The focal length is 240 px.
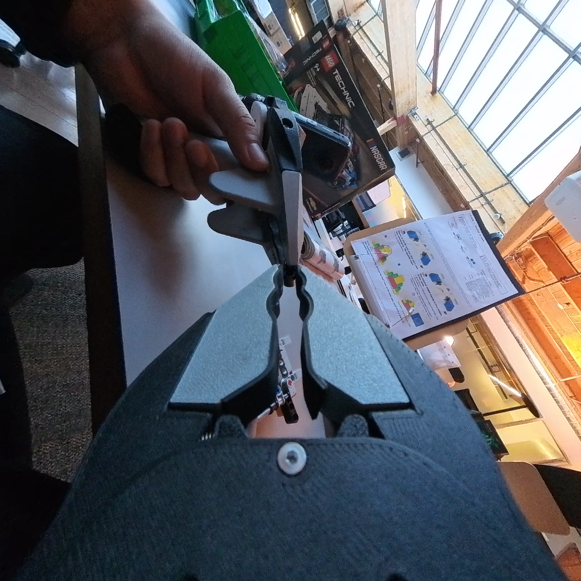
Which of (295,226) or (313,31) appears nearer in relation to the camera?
(295,226)

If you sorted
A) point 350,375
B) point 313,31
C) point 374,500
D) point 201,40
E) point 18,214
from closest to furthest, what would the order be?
point 374,500
point 350,375
point 18,214
point 201,40
point 313,31

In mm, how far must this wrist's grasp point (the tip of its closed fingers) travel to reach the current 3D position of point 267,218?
60

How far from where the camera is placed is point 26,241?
236 mm

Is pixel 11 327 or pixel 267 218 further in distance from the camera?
pixel 11 327

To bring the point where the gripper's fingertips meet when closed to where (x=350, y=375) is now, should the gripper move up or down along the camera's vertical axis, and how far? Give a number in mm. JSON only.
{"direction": "down", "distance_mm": 39}

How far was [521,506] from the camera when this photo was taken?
137.7cm

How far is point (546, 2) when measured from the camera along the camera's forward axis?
13.489 ft

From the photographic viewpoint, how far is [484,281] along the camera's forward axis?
2.219 feet

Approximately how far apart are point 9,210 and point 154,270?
0.175 meters

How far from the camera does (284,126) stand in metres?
0.166

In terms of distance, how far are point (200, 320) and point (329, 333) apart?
0.158 feet

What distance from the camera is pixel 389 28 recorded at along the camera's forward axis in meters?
4.890

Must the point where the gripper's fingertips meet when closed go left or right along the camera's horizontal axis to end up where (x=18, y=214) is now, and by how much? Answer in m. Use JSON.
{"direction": "left", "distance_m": 0.248}

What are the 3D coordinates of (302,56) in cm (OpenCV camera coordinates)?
(3.4, -66.9, 69.7)

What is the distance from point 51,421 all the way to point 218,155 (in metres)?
0.779

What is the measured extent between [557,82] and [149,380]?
24.584 ft

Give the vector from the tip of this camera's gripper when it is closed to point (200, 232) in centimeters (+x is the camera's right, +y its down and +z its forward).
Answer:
(-8.4, -4.0, 7.4)

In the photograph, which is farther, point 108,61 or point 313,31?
point 313,31

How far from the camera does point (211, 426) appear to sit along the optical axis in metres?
0.060

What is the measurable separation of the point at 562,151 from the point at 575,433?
516.7cm

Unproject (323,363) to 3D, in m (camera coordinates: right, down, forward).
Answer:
(0.010, 0.023, 0.075)

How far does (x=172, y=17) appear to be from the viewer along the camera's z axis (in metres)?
0.419

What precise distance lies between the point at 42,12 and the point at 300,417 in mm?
349

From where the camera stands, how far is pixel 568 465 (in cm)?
422.4

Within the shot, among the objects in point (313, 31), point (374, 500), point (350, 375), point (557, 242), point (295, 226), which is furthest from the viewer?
point (557, 242)

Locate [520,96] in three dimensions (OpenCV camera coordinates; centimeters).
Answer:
(472.0, -397.6, 500.0)
